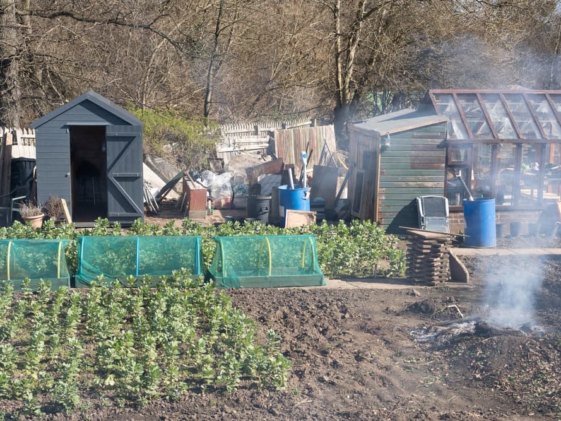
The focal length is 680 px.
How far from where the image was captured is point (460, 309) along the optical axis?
996cm

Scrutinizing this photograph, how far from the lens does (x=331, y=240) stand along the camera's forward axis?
1203 centimetres

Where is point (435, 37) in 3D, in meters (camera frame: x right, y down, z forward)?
(5.83, -6.52, 25.61)

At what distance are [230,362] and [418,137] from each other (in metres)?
9.56

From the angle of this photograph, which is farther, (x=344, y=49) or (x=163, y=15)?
(x=344, y=49)

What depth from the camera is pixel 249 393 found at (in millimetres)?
7010

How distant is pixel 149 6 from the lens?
23.6 metres

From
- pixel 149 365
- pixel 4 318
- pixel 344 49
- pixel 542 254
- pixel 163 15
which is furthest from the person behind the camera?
pixel 344 49

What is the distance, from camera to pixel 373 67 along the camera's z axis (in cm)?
2608

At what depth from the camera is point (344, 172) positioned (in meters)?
20.6

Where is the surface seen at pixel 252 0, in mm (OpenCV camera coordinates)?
(-1036, -7668, 24834)

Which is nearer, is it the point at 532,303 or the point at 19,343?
the point at 19,343

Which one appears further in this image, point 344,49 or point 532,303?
point 344,49

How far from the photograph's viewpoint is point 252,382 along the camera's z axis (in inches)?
286

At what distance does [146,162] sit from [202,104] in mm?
7111

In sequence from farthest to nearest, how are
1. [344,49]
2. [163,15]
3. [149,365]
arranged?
[344,49] > [163,15] > [149,365]

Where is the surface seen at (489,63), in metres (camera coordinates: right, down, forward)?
(8.01, -5.64, 26.05)

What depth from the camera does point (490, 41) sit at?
26.1 metres

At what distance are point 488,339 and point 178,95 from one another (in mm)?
19672

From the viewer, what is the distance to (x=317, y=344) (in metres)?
8.50

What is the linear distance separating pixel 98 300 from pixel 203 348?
227 cm

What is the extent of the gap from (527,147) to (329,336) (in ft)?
32.6

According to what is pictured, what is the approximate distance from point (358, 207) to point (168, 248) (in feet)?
22.1
